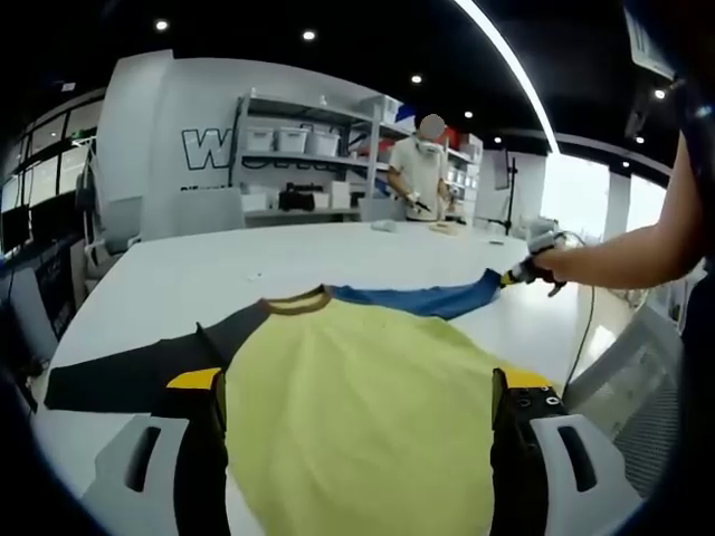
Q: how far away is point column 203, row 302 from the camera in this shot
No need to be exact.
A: 362 millimeters
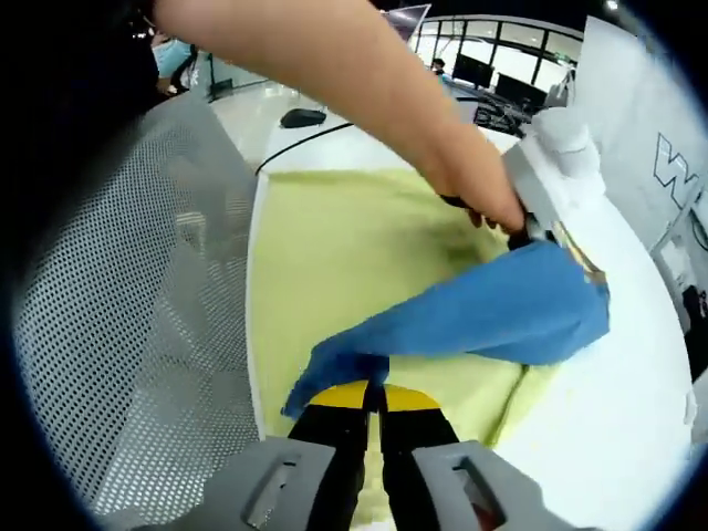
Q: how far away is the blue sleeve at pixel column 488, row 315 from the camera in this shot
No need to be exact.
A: 117 millimeters
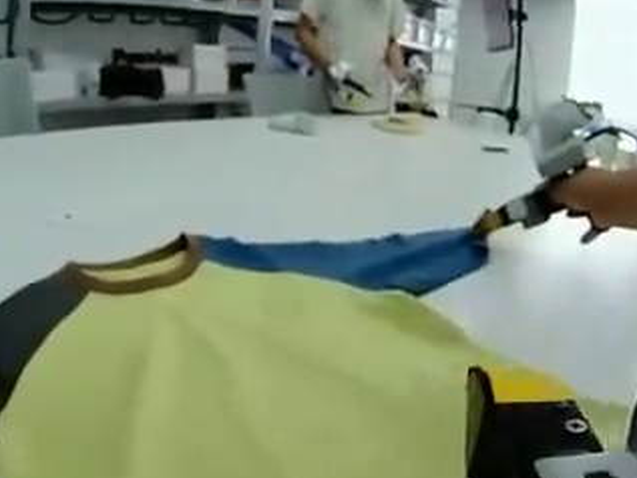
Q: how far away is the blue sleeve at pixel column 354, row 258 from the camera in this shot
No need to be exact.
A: 458 millimeters
